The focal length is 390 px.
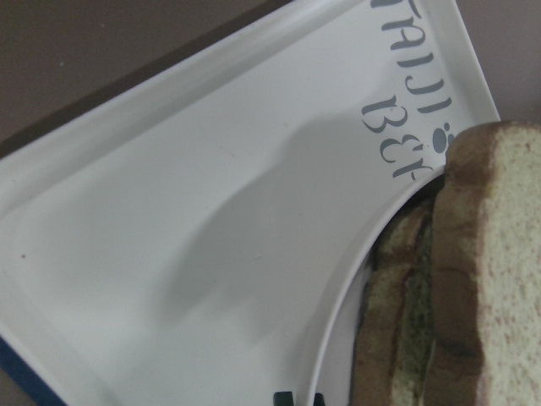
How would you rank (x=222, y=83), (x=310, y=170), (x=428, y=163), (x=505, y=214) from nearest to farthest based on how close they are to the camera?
(x=505, y=214), (x=222, y=83), (x=310, y=170), (x=428, y=163)

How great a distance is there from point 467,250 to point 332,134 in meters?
0.10

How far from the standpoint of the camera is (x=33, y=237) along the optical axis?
141mm

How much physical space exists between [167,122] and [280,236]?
0.07m

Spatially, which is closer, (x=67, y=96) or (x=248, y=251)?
(x=67, y=96)

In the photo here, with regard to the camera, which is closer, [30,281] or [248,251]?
[30,281]

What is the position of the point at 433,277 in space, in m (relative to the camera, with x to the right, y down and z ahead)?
(0.053, 0.023, 0.129)

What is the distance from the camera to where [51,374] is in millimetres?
139

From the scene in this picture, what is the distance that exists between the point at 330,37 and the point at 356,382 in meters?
0.16

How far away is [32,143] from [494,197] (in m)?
0.16

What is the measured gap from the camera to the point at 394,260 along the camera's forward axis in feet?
0.49

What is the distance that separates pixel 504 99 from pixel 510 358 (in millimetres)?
207

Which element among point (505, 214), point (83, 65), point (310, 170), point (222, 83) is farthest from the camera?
point (310, 170)

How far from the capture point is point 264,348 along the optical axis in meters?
0.19

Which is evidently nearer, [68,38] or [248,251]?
[68,38]

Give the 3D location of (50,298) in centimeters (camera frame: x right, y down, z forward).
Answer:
(-8.1, 3.4, 14.4)

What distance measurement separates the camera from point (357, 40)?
20.6 cm

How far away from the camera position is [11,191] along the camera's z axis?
0.441 feet

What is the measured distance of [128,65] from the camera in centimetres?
15.5

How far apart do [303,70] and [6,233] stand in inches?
5.63

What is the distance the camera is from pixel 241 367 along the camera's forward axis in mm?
181

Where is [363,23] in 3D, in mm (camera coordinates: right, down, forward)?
(49, -96, 208)

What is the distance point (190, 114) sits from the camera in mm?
166
